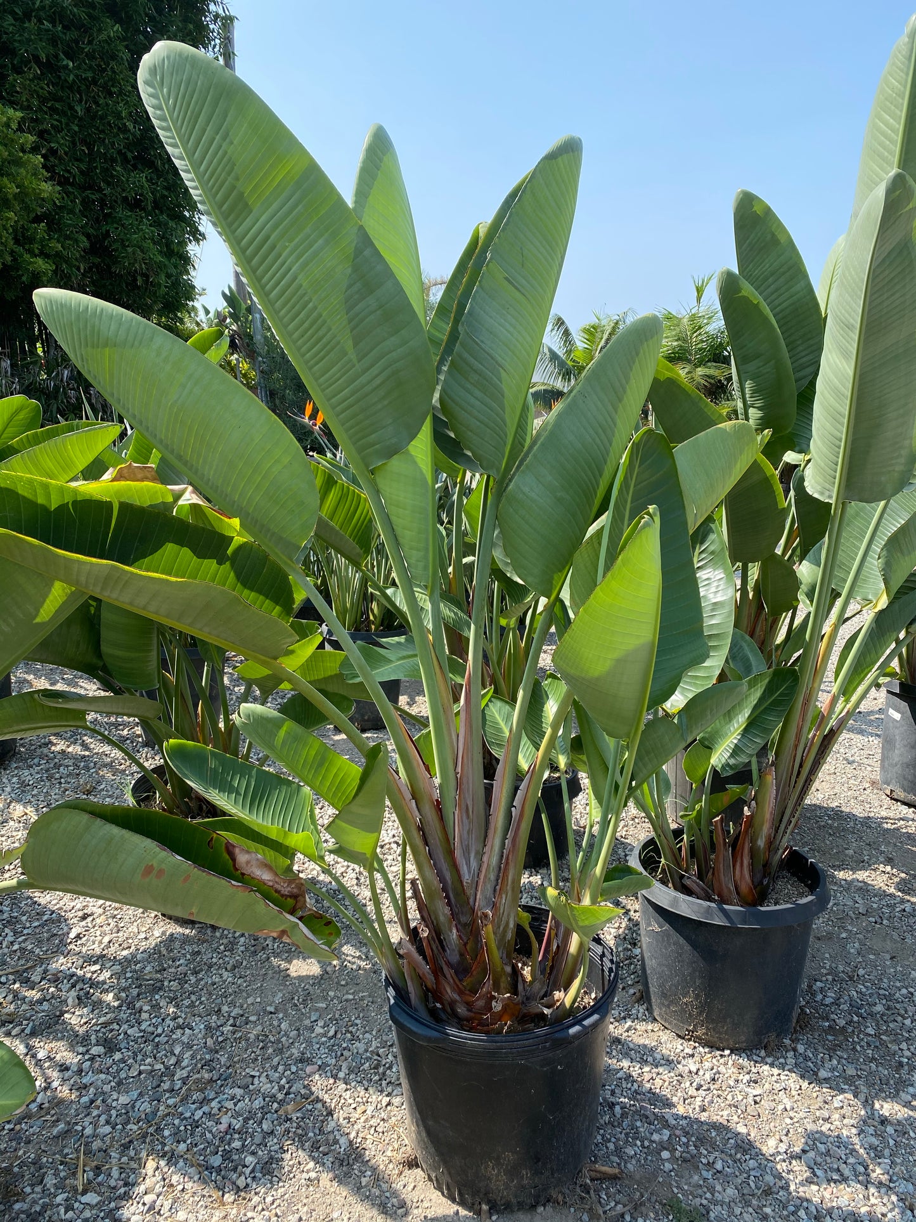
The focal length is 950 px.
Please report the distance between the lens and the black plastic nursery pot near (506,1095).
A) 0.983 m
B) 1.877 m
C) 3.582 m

B)

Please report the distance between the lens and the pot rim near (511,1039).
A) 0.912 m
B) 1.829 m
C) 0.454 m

B)

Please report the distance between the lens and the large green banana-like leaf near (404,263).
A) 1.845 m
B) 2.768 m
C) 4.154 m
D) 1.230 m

A)

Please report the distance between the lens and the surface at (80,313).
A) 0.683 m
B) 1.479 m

B)

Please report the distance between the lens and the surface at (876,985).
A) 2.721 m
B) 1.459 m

A)

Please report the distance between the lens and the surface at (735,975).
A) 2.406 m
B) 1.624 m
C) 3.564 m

A)

